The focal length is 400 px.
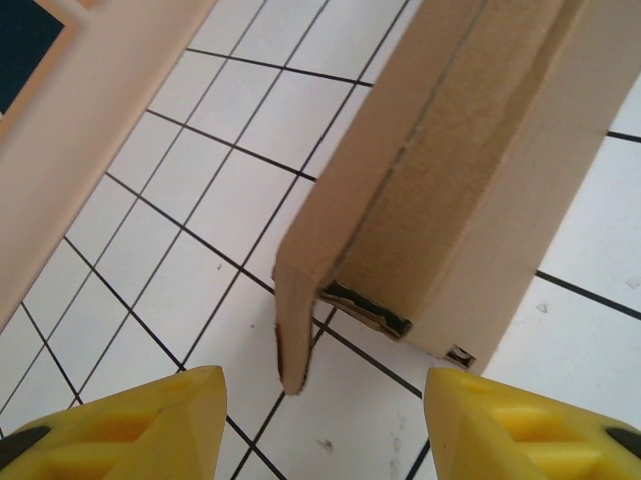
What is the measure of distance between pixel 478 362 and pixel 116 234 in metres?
0.413

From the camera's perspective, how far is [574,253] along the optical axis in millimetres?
229

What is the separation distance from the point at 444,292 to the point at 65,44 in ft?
1.813

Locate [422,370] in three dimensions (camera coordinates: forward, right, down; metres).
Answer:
(0.248, 0.065, 0.081)

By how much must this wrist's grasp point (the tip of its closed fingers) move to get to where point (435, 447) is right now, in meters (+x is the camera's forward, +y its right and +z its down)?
(-0.007, 0.024, 0.011)

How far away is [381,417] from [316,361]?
59 millimetres

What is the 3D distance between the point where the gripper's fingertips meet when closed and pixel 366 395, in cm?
18.1

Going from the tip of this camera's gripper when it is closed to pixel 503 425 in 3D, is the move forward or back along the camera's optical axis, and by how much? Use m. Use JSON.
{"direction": "back", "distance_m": 0.024}

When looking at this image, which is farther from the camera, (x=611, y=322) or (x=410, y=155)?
(x=611, y=322)

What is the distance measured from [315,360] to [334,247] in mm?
187

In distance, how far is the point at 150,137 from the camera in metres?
0.498

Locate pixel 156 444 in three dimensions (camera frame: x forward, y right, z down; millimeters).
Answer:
(60, -25, 31)

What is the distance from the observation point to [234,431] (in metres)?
0.296

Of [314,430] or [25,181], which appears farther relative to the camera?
[25,181]

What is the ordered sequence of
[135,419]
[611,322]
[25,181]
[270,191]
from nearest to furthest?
[135,419] < [611,322] < [270,191] < [25,181]

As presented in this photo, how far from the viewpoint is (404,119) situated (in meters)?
0.124

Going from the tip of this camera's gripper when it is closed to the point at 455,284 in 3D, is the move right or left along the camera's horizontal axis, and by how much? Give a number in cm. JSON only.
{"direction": "right", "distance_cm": 4.1}

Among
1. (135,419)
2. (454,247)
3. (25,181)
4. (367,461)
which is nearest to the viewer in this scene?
(135,419)

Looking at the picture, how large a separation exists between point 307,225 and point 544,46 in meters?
0.089

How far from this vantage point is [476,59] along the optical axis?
0.121 metres

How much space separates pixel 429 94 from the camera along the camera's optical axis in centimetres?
12.3

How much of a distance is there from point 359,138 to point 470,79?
0.125 ft

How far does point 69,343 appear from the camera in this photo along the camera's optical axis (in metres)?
0.430

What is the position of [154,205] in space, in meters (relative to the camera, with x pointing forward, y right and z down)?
(0.444, -0.184, -0.041)

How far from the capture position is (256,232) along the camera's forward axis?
0.355 meters

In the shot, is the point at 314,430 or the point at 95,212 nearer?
the point at 314,430

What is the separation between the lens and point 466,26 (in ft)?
0.413
